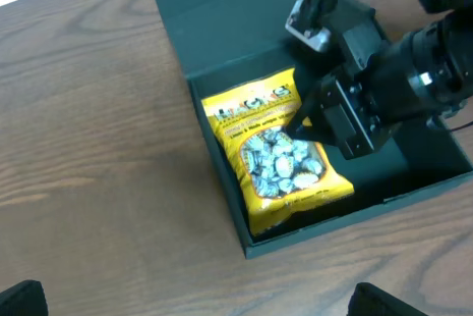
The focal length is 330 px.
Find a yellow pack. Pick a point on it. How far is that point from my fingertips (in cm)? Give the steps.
Where the fingertips would meet: at (191, 300), depth ≈ 9.5 cm
Yellow pack: at (289, 178), depth ≈ 33.7 cm
Forward = object depth - fingertip depth = 33.7 - 9.5 = 24.2 cm
Right of the fingertips ≈ 9.8 cm
Down from the fingertips ≈ -3.8 cm
Distance = √(forward² + right² + down²) = √(24.2² + 9.8² + (-3.8)²) = 26.4 cm
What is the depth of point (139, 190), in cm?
39.3
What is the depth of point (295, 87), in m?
0.37
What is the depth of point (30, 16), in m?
0.51
